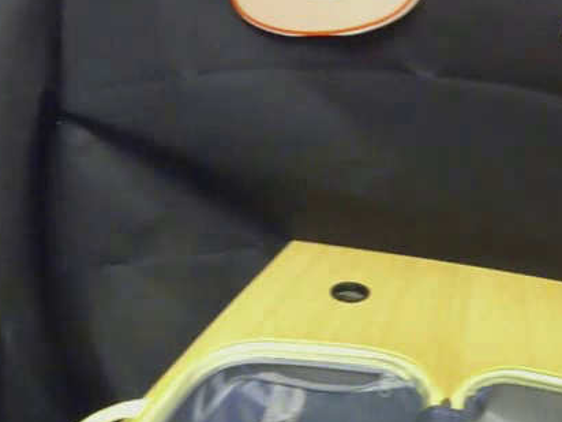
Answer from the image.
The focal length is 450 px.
Does the spot at column 201, row 279 appear closer to the camera than the spot at column 478, row 37 in this picture? No
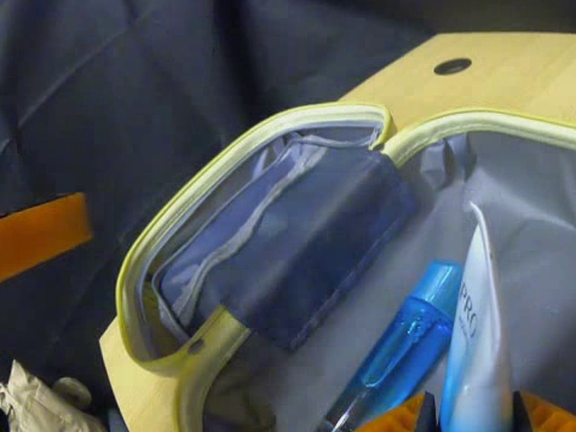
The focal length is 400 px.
Does the spot at column 464, row 362 appear closer to the camera than the spot at column 243, row 74 in this picture? Yes
